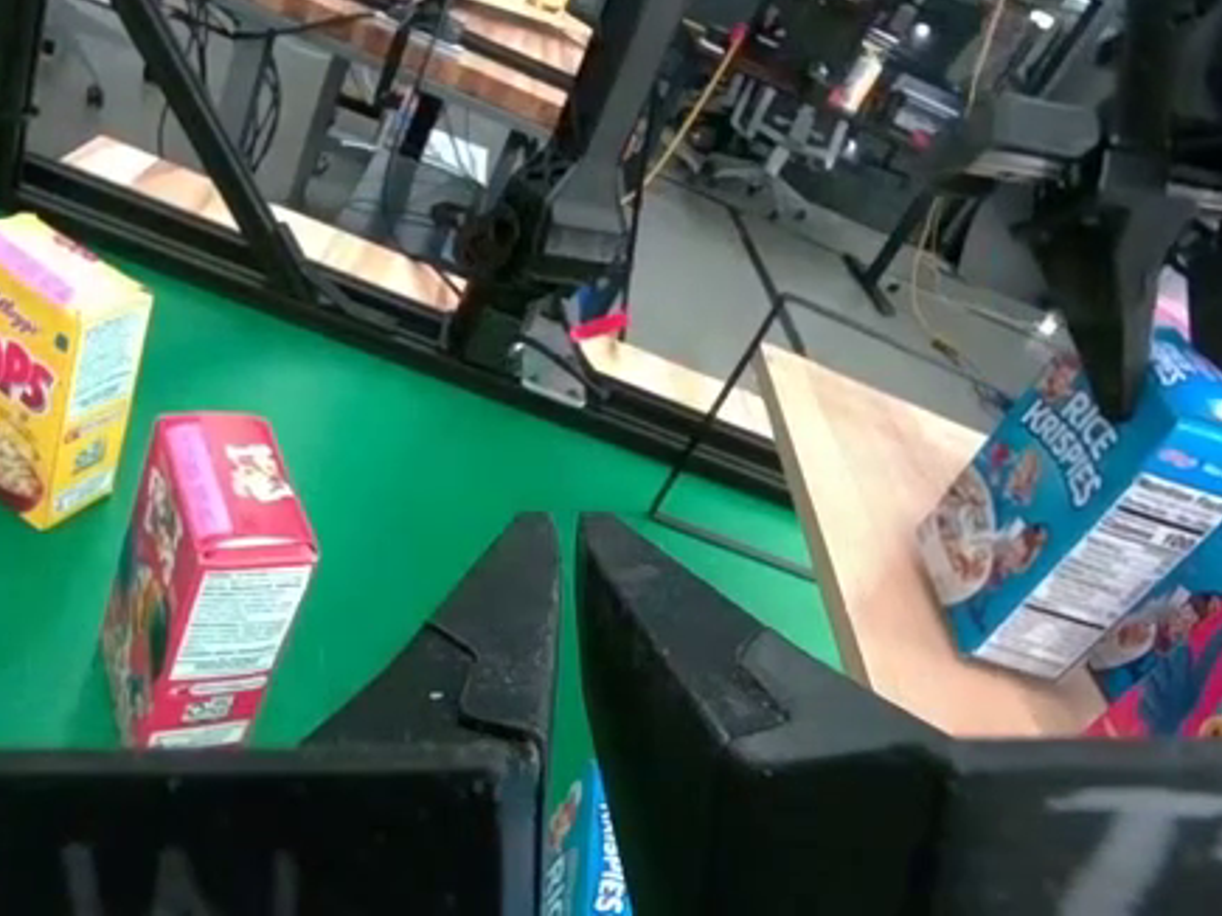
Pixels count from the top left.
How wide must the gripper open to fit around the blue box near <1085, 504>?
About 0.08 m.
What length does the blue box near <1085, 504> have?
About 0.13 m.
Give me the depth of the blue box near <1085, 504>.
About 0.32 m.
